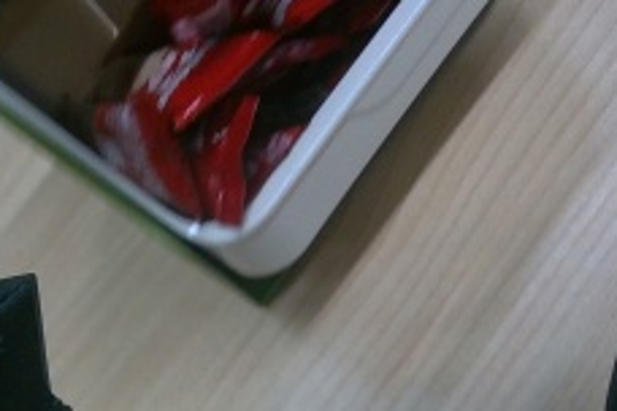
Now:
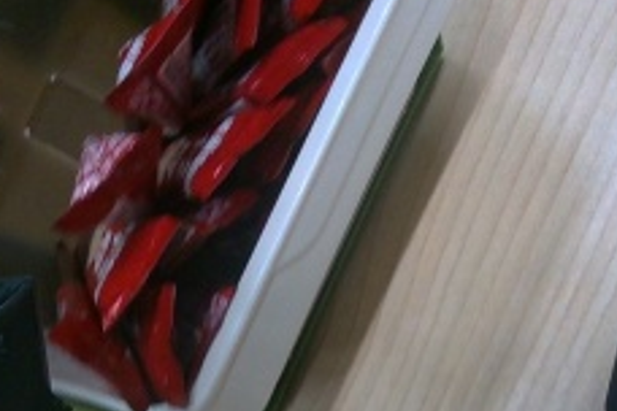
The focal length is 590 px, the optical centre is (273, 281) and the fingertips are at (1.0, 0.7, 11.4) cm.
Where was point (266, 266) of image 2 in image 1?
[345, 105]
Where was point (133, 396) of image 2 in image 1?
[187, 206]
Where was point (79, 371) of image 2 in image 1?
[142, 167]
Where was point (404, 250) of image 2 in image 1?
[433, 157]
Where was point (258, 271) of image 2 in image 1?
[336, 109]
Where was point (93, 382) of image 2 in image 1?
[151, 184]
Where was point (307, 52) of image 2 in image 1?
out of view
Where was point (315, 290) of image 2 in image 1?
[373, 151]
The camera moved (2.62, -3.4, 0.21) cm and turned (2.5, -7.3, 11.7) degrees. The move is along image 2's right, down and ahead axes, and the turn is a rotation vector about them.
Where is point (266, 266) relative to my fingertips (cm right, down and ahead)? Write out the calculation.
In image 1: (345, 105)
Lens distortion: small
Corrected for the turn = (345, 105) rotated by (-2.5, 7.3, -11.7) degrees = (386, 111)
Shift in y = 111 - 266 = -155 px
Pixels from centre = 111 - 281 = -170 px
Depth = (focal length · move down - pixels from centre · move ahead) / shift = (590 · (-3.4) - (-170) · 0.21) / (-155) = (-2006 - (-35.7)) / (-155) = -1970.3 / (-155) = 12.7 cm
Right of the camera = (x - centre x) · depth / focal length = (266 - 273) · 12.7 / 590 = -0.2 cm
Down from the camera = (y - centre y) · depth / focal length = (266 - 281) · 12.7 / 590 = -0.3 cm
From the fingertips = (right, down, depth) - fingertips = (-0.2, -0.3, 12.7) - (1.0, 0.7, 11.4) = (-1.2, -1.0, 1.3) cm
Between the fingers? no
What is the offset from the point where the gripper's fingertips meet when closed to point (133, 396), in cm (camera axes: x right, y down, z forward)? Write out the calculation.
In image 1: (187, 206)
Lens distortion: small
Corrected for the turn = (187, 206) rotated by (-2.5, 7.3, -11.7) degrees = (252, 244)
Shift in y = 244 - 396 = -152 px
Pixels from centre = 244 - 281 = -37 px
Depth = (focal length · move down - pixels from centre · move ahead) / shift = (590 · (-3.4) - (-37) · 0.21) / (-152) = (-2006 - (-7.77)) / (-152) = -1998.23 / (-152) = 13.1 cm
Right of the camera = (x - centre x) · depth / focal length = (133 - 273) · 13.1 / 590 = -3.1 cm
Down from the camera = (y - centre y) · depth / focal length = (396 - 281) · 13.1 / 590 = 2.6 cm
From the fingertips = (right, down, depth) - fingertips = (-3.1, 2.6, 13.1) - (1.0, 0.7, 11.4) = (-4.1, 1.9, 1.7) cm
Between the fingers? no
